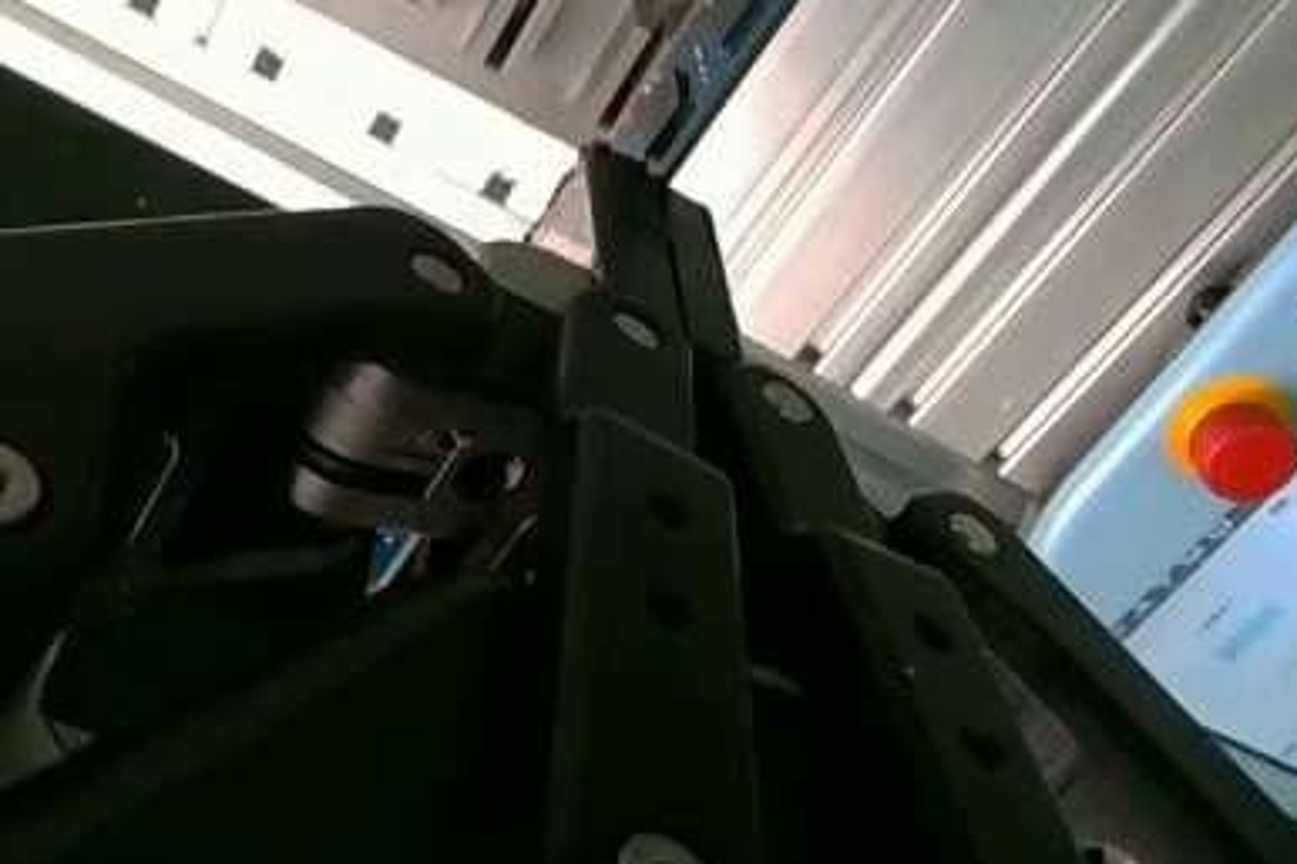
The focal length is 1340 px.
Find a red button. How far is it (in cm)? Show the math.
Pixel: (1244, 448)
Opposite edges: (1207, 415), (1279, 486)
Span in pixels = √((1279 - 1207)² + (486 - 415)²) = 101 px
Real span ≈ 2.9 cm
Distance = focal length · real span / span in pixels = 1340 · 2.9 / 101 = 38.5 cm
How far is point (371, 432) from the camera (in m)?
0.11
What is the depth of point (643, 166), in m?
0.17
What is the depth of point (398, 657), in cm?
8.2
